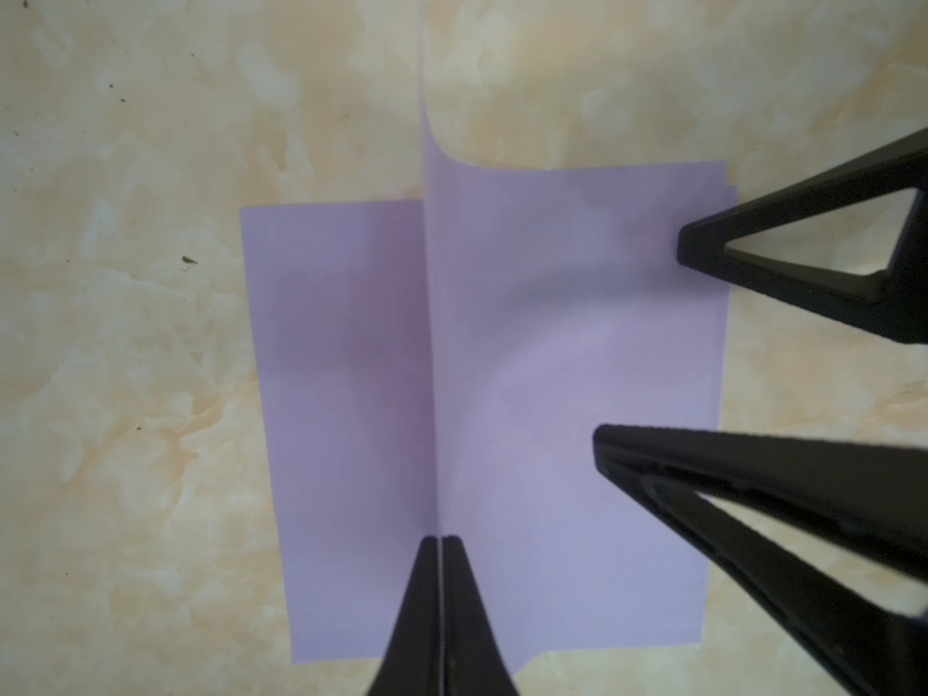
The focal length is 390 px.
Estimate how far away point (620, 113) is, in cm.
14.9
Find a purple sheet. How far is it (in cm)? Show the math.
Pixel: (566, 315)
Endpoints: (262, 395), (717, 417)
Span in the image = sqrt((717 - 262)**2 + (417 - 395)**2) = 456 px
Physical span ~ 19.7 cm
Depth = focal length * physical span / span in the image = 390 * 19.7 / 456 = 16.8 cm
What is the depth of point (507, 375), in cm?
16.5
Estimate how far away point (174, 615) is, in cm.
18.4
